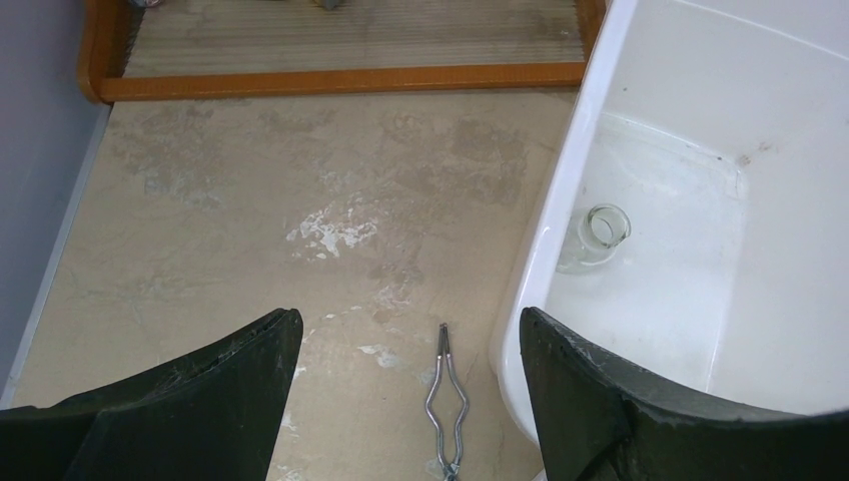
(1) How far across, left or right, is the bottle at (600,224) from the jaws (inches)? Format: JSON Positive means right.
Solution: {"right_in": 5.1}
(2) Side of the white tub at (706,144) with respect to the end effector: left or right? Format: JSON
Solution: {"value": "right"}
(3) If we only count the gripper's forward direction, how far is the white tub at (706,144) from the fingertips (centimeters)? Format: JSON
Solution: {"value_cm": 26.9}
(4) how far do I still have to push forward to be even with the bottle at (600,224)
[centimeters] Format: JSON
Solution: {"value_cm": 13.5}
